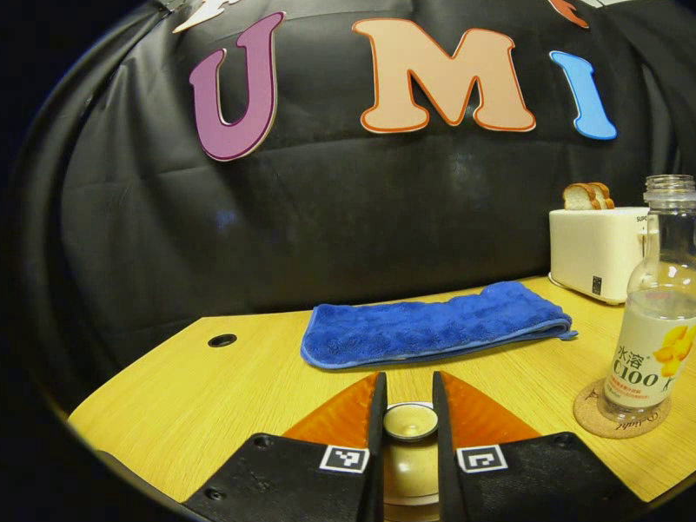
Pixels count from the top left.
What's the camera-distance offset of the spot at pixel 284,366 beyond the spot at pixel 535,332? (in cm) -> ~7.1 centimetres
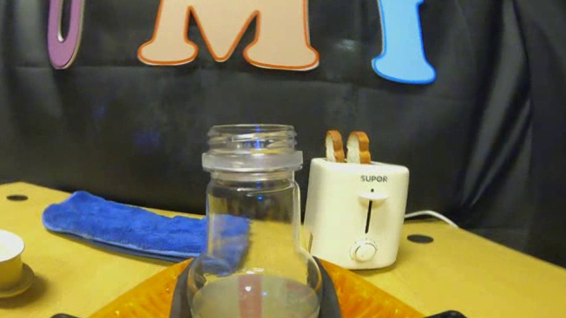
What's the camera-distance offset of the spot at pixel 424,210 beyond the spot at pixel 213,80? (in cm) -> ~9.1 centimetres
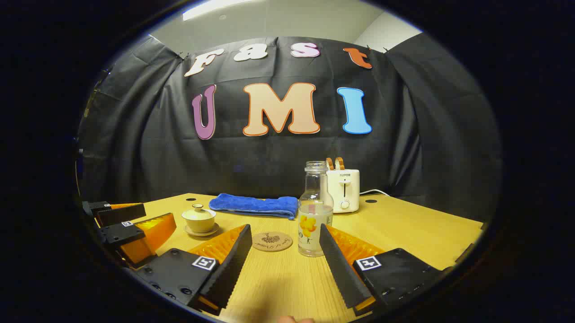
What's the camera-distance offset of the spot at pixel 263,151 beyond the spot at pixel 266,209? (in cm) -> ~21.7 centimetres
